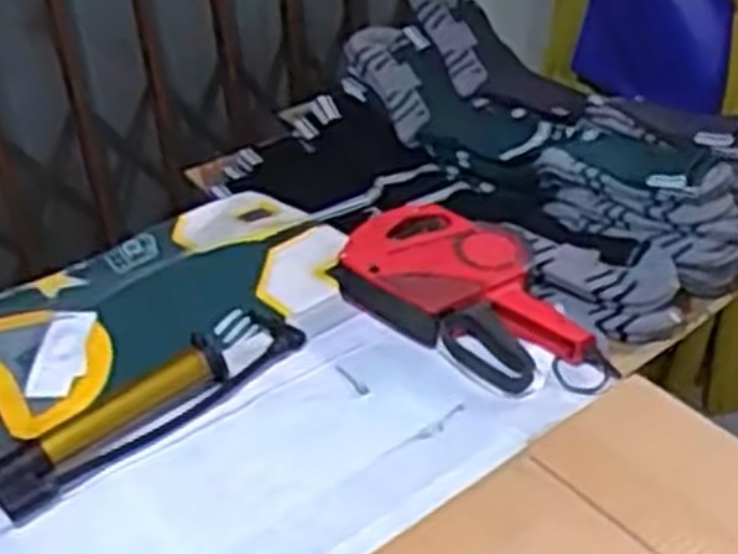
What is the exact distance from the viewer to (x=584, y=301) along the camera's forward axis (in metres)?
1.083

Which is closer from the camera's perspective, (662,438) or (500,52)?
(662,438)

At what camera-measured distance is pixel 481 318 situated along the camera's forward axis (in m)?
0.925

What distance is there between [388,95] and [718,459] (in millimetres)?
739

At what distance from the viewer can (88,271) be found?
1.140 m

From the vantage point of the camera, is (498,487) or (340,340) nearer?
(498,487)

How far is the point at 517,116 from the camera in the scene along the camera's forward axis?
52.26 inches

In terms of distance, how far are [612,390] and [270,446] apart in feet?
0.870

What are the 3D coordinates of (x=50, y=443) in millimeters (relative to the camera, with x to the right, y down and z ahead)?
(-227, 119, 830)

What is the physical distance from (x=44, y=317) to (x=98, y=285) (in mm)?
88

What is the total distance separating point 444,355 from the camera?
2.971ft

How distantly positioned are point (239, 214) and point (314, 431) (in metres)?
0.375

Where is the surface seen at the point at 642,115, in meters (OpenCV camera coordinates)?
(0.307, -0.183, 1.215)

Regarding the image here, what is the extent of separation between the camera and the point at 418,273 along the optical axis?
0.942m

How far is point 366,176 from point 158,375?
509 mm

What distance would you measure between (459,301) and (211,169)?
0.523 metres

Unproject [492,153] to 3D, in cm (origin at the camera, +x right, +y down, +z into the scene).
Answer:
(14.7, -14.8, 130.6)

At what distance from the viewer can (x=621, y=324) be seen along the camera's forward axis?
108.1 cm

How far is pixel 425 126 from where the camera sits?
1.332m

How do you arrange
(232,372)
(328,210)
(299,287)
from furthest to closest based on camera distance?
(328,210) > (299,287) > (232,372)

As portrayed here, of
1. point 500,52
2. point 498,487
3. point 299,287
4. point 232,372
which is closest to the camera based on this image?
point 498,487

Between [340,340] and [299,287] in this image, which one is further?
[299,287]

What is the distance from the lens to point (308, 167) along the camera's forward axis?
53.62 inches
